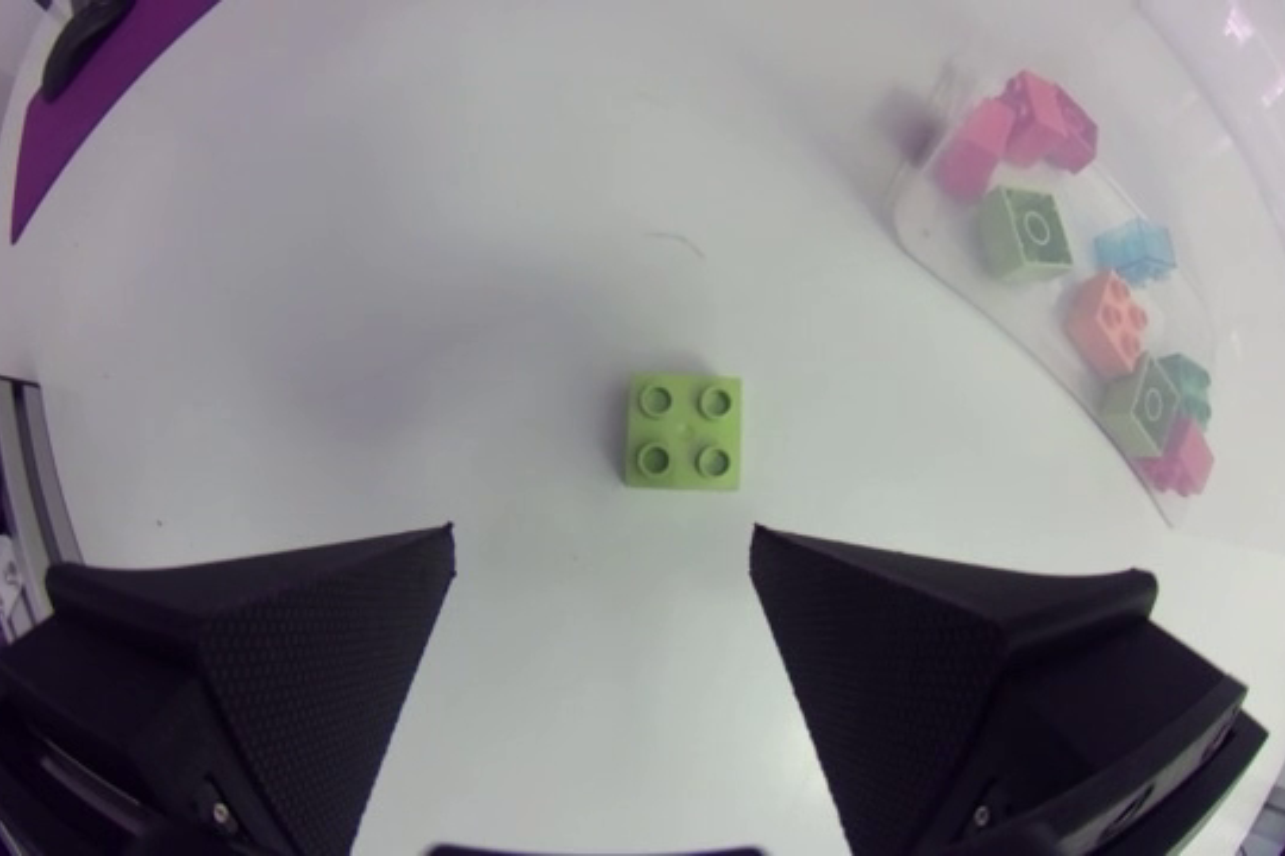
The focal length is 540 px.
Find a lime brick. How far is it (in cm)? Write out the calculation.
Position in the image: (684, 429)
Endpoints: (628, 429), (742, 433)
Size in pixels = √((742 - 628)² + (433 - 429)²) = 114 px
Real size ≈ 3.1 cm
Distance = focal length × real size / size in pixels = 540 × 3.1 / 114 = 14.7 cm
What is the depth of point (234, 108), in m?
0.194
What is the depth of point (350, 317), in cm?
17.4
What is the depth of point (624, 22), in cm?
18.8
